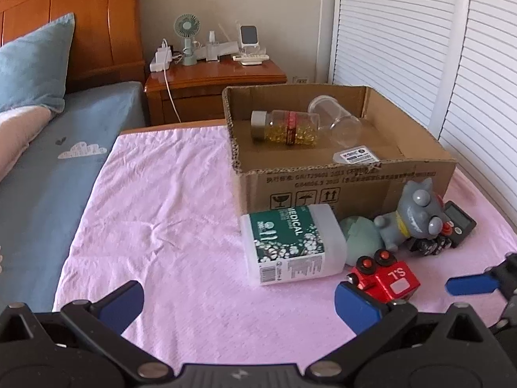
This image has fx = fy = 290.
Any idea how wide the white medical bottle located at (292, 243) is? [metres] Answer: roughly 0.083 m
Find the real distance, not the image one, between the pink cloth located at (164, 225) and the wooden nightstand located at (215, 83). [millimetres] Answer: That's roughly 727 mm.
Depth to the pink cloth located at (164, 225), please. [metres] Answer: Around 0.307 m.
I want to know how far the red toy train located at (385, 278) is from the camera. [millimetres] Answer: It's about 218 mm away.
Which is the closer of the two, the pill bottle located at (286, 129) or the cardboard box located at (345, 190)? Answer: The cardboard box.
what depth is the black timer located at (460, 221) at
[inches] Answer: 11.4 in, roughly.
